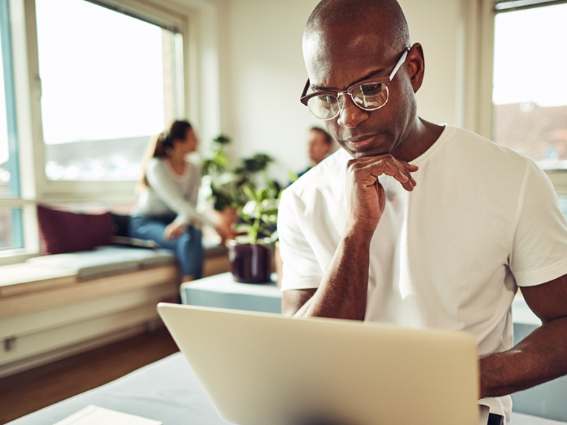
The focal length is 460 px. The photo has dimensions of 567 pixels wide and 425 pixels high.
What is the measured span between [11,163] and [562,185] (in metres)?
4.09

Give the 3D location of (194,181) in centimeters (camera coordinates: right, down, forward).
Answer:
(-73, -25, 381)

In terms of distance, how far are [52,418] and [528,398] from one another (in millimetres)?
1089

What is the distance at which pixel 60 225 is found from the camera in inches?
128

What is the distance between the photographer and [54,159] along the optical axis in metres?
3.49

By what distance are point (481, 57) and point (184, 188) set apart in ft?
8.76

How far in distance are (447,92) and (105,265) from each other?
2.92 m

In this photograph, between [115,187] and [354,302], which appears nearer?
[354,302]

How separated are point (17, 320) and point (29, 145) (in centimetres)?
124

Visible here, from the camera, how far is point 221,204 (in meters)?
4.32

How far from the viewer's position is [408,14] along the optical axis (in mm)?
3836

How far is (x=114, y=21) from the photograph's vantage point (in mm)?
4000

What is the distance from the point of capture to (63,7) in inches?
140

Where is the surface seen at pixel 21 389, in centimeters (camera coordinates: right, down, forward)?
(-138, 93, 248)

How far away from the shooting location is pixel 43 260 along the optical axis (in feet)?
9.87

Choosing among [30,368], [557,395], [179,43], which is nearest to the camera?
[557,395]

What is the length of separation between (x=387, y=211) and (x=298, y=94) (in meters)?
3.72

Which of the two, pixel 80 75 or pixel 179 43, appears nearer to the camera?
pixel 80 75

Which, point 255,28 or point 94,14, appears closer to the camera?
point 94,14

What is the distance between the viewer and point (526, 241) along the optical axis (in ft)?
2.67

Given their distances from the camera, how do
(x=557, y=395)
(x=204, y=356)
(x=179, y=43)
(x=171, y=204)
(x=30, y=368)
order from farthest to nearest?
(x=179, y=43)
(x=171, y=204)
(x=30, y=368)
(x=557, y=395)
(x=204, y=356)

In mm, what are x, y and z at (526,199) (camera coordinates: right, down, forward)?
(442, -24, 824)

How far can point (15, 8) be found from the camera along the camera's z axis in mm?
3233
